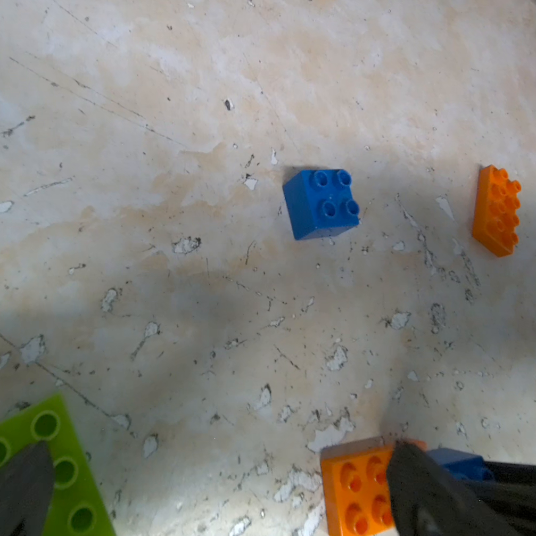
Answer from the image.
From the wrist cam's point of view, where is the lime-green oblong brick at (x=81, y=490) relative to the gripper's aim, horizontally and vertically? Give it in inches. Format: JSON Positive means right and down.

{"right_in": -2.0, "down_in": 1.5}

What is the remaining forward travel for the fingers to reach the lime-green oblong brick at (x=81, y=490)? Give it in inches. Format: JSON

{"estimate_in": 0.6}

